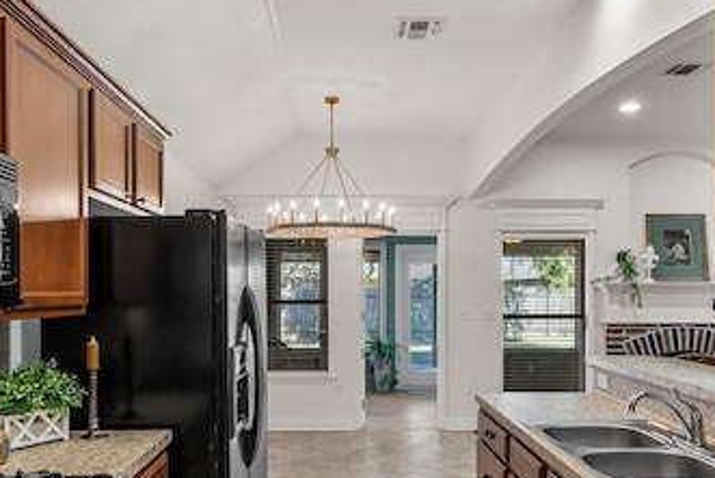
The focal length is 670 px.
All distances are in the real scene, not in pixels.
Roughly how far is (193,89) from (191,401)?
2.24m

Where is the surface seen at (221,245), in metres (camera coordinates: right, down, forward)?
(-0.54, 0.03, 2.66)

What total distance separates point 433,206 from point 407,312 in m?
3.08

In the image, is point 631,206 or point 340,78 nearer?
point 340,78

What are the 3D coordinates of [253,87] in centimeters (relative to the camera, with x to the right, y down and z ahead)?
(-73, -106, 478)

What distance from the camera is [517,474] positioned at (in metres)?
2.65

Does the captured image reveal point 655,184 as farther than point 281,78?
Yes

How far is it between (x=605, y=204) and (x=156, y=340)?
5.10 m

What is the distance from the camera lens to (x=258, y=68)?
14.6 feet

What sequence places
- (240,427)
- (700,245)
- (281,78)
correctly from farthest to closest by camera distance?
(700,245)
(281,78)
(240,427)

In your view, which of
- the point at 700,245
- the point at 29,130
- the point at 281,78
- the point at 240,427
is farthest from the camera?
the point at 700,245

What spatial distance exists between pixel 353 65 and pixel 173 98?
4.24 feet

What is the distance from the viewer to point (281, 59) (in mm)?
4527

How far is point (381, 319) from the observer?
31.7 feet

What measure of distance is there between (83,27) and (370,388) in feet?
23.9

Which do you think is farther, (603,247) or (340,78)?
(603,247)

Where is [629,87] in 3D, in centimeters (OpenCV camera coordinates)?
(201, -111, 500)

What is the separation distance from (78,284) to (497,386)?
5113mm

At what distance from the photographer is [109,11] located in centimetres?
283

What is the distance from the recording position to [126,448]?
2.31 metres

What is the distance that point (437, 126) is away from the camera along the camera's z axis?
6.31 m

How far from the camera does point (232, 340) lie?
2.72 m

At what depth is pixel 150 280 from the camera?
2662mm
